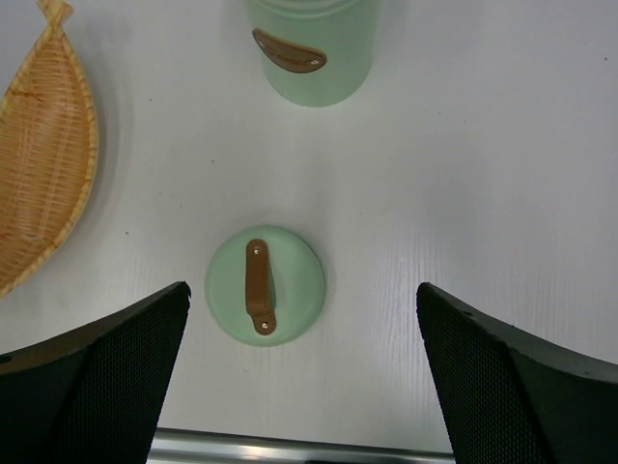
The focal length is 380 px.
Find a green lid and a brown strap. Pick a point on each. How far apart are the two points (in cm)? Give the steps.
Green lid: at (296, 275), depth ≈ 32.6 cm
Brown strap: at (258, 302), depth ≈ 30.6 cm
Gap in the image plane ≈ 3.6 cm
Depth gap = 32.6 − 30.6 = 2.0 cm
Total distance = √(gap in the image plane² + depth gap²) = √(3.6² + 2.0²) = 4.1 cm
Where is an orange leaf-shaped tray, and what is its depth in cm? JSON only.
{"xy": [48, 121], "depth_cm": 36.2}
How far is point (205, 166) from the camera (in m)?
0.36
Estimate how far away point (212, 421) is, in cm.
34.7
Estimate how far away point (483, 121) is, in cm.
35.0
